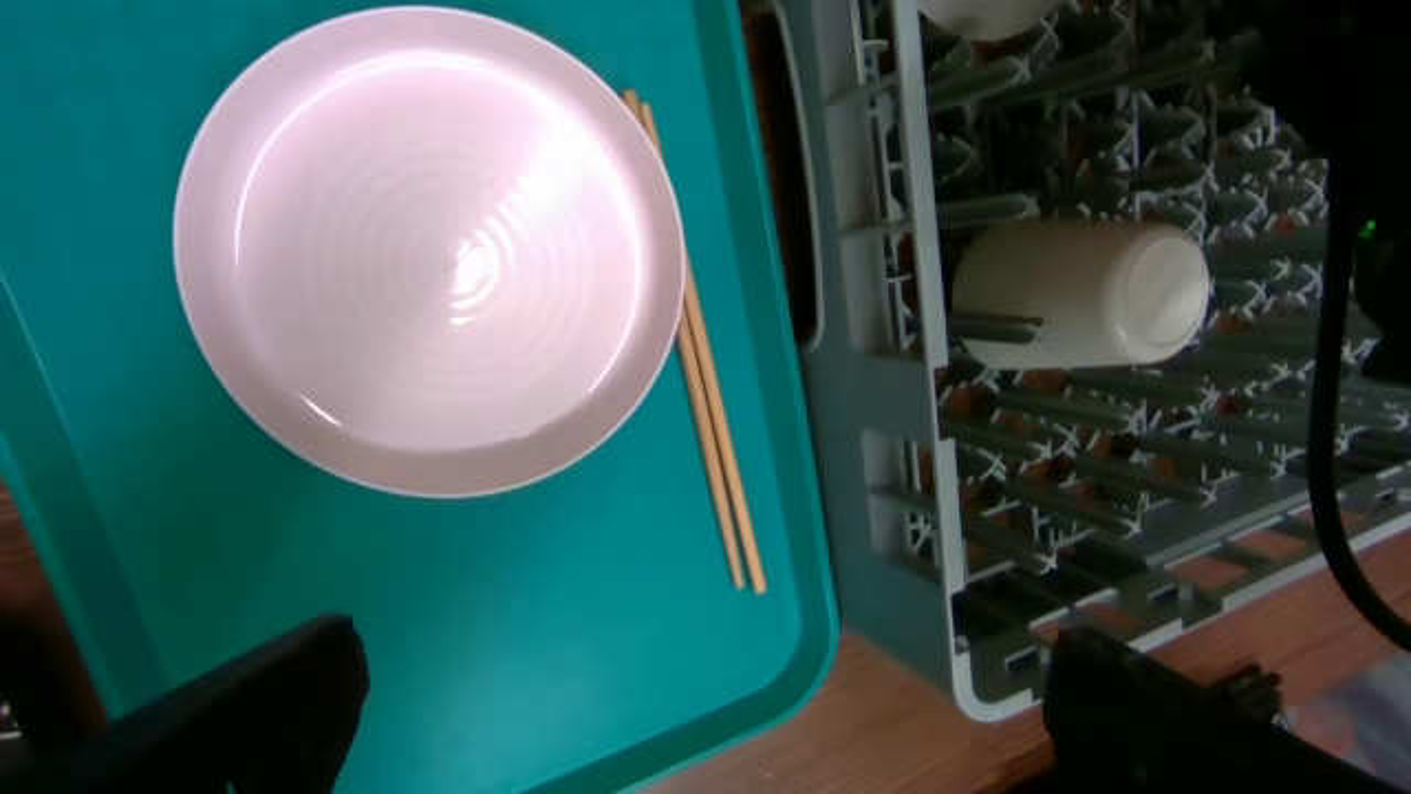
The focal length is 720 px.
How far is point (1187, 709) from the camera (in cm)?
7.0
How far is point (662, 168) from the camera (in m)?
0.30
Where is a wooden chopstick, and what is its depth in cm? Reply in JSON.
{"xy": [702, 382], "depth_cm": 33.9}
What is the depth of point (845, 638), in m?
0.39
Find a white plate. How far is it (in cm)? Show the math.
Position in the image: (433, 254)
Edge pixels: (175, 252), (682, 252)
Size in pixels = 682 − 175 = 507 px
Actual size ≈ 18.6 cm
Depth = focal length × actual size ÷ size in pixels = 720 × 18.6 ÷ 507 = 26.4 cm
